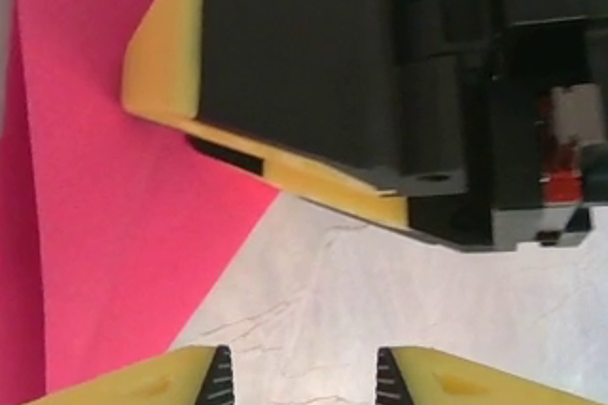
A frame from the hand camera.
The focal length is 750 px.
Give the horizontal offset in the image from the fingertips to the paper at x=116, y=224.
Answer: Left: 4.3 cm.
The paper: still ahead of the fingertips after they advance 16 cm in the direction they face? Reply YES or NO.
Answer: NO.
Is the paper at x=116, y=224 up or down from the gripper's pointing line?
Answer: Down.
